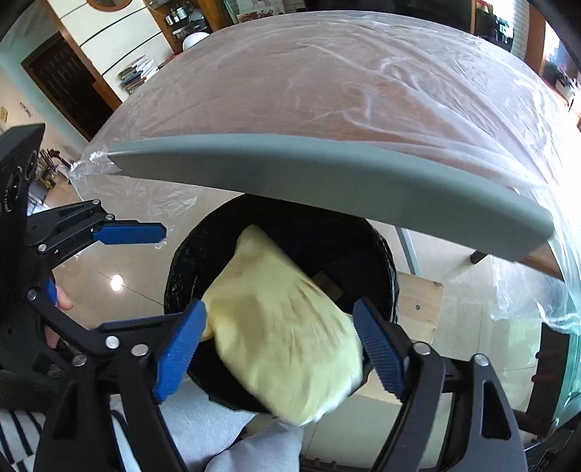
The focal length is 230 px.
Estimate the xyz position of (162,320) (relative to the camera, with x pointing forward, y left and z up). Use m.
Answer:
(0.087, 0.057, -0.037)

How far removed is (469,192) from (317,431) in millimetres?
975

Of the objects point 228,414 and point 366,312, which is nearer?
point 366,312

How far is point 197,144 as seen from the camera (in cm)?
12.8

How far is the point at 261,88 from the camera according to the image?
17.1 cm

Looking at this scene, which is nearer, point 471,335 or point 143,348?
point 143,348

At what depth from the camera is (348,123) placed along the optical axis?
0.130m

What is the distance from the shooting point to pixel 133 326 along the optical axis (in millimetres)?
77

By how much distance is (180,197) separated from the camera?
481 millimetres

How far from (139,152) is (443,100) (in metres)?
0.245

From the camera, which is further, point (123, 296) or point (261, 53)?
point (123, 296)

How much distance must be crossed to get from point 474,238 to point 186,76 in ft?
1.163

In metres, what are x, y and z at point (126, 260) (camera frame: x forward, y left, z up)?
(1.101, 0.959, -0.132)

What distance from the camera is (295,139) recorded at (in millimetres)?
110

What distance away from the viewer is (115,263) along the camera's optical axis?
1.113 meters

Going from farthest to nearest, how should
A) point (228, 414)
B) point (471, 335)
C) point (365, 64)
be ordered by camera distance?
point (471, 335)
point (228, 414)
point (365, 64)

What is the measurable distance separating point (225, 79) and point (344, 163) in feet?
0.620

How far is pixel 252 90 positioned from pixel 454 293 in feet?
3.310

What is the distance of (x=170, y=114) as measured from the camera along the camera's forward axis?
192 millimetres

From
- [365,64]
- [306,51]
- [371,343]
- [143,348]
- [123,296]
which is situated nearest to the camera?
[143,348]

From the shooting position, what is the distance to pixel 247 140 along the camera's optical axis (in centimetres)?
11.7

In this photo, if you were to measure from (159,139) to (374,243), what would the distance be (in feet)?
0.694

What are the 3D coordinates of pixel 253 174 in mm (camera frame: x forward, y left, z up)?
(129, 21, 36)
